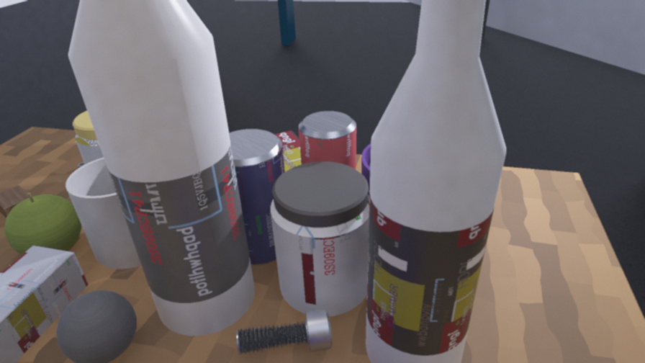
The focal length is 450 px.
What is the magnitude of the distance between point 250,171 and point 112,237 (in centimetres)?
15.8

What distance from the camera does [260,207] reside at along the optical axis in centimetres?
40.5

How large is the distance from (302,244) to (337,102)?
83.18 inches

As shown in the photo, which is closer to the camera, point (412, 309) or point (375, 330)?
point (412, 309)

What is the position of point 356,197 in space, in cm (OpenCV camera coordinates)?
(2.6, 1.2, 34.0)

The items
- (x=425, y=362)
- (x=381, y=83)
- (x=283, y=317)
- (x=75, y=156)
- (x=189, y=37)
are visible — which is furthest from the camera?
(x=381, y=83)

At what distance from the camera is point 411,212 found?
0.806 ft

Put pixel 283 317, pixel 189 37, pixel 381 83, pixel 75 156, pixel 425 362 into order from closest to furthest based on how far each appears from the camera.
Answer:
1. pixel 189 37
2. pixel 425 362
3. pixel 283 317
4. pixel 75 156
5. pixel 381 83

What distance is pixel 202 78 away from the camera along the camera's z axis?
0.279 meters

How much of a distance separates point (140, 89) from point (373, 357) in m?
0.251

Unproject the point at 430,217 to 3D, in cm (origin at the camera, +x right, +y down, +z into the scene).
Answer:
(5.9, 1.9, 24.3)

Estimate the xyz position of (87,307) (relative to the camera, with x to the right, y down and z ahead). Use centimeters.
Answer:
(-17.6, 9.4, 33.3)

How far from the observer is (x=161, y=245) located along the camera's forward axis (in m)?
0.322

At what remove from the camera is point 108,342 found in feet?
1.086

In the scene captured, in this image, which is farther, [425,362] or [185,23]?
[425,362]

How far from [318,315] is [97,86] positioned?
0.225 m

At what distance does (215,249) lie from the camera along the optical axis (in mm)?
338

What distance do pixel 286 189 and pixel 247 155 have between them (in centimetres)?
5.5

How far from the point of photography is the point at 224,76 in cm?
280.6

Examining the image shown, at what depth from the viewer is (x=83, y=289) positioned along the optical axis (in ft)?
1.391

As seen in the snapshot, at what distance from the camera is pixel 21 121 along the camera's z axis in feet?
7.676

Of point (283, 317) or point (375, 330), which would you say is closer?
point (375, 330)

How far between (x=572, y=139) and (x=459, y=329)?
1.963 metres
